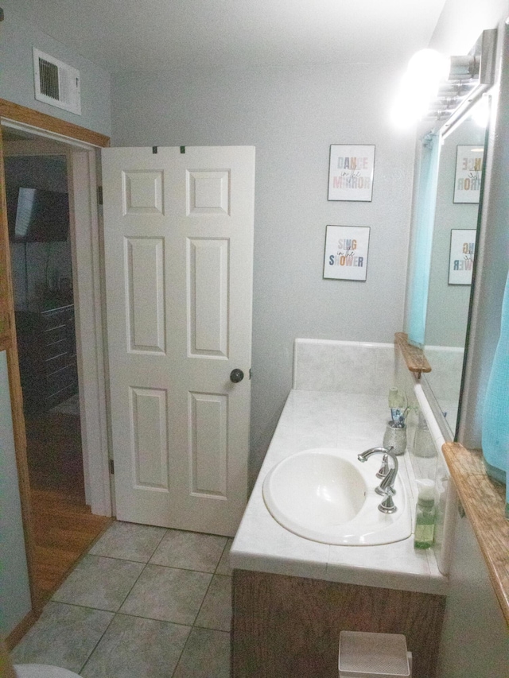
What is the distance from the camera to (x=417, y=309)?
200cm

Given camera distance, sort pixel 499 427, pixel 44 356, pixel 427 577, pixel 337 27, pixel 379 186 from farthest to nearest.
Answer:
pixel 44 356
pixel 379 186
pixel 337 27
pixel 427 577
pixel 499 427

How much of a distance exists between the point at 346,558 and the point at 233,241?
1.52 m

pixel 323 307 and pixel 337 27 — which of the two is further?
pixel 323 307

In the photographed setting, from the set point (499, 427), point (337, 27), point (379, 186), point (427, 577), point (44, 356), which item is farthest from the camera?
point (44, 356)

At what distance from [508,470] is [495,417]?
0.42 ft

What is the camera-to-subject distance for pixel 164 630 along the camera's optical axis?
2.00 metres

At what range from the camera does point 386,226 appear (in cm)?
232

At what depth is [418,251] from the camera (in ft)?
6.74

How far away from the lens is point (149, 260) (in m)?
2.41

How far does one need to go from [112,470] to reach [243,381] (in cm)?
96

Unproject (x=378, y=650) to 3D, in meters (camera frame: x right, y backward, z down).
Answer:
(0.31, -1.21, 0.77)

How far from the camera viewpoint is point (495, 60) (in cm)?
100

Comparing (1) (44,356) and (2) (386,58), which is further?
(1) (44,356)

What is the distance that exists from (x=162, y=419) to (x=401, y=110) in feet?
5.94

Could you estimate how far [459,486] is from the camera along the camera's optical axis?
3.12 feet

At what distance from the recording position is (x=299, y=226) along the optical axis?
94.5 inches

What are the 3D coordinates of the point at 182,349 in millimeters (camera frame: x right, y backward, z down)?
(-365, -2473, 52)

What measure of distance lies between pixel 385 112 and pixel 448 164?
0.94m

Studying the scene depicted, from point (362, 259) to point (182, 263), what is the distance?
0.87m

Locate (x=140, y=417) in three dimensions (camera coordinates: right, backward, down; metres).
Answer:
(-0.61, -2.59, 0.42)

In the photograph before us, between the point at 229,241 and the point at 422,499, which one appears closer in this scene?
the point at 422,499

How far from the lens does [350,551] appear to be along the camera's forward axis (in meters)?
1.27
